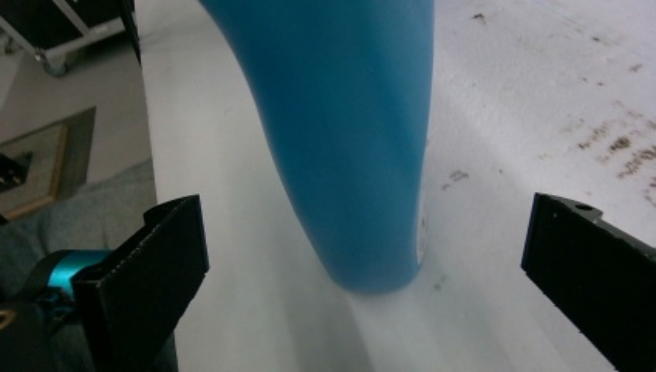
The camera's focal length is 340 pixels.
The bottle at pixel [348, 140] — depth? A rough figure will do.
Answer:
80mm.
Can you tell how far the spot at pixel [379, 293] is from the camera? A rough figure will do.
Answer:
I'd estimate 149mm.
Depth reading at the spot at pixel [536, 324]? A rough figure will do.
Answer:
About 132mm.
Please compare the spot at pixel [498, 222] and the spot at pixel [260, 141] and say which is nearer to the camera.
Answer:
Pretty sure it's the spot at pixel [498, 222].
